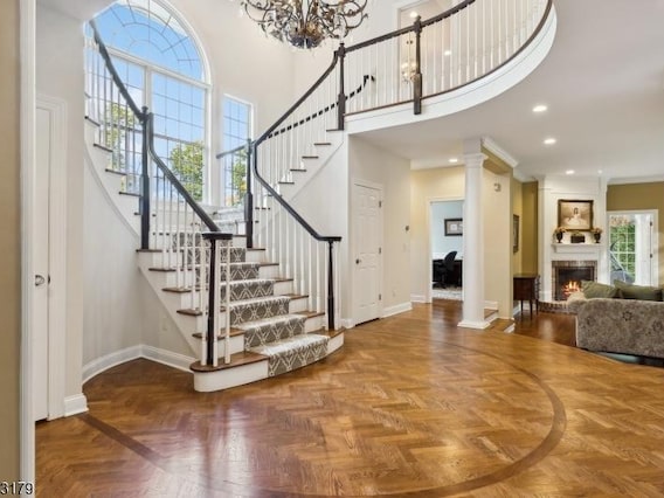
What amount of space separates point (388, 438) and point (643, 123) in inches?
197

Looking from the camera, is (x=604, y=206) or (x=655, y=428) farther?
(x=604, y=206)

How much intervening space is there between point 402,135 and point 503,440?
4.17 m

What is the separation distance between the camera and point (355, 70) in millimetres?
6565

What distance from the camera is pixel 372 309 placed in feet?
19.8

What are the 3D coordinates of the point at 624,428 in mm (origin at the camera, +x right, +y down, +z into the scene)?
(1888, 1156, 2497)

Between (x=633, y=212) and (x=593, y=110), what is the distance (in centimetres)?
602

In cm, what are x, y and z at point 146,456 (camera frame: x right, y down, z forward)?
(-102, 114, 223)

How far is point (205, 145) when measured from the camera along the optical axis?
6786 mm

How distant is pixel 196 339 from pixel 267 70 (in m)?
6.16

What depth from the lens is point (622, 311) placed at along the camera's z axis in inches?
174

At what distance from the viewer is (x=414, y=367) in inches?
149

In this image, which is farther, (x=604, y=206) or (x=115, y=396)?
(x=604, y=206)

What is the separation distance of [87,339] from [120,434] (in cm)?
139

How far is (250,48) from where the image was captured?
7559 millimetres

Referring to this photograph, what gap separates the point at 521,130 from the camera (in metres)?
5.14

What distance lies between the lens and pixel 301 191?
5.94 meters

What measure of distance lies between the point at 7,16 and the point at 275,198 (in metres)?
3.71

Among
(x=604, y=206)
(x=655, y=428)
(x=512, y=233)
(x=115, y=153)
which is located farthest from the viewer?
(x=604, y=206)

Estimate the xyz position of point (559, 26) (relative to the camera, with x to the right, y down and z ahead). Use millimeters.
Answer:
(1598, -1564, 2737)

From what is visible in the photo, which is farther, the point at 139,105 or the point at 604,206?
the point at 604,206

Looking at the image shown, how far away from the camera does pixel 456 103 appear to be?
4.50 m

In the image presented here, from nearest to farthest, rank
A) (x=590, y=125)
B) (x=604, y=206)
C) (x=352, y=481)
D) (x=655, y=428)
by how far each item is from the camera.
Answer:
(x=352, y=481), (x=655, y=428), (x=590, y=125), (x=604, y=206)
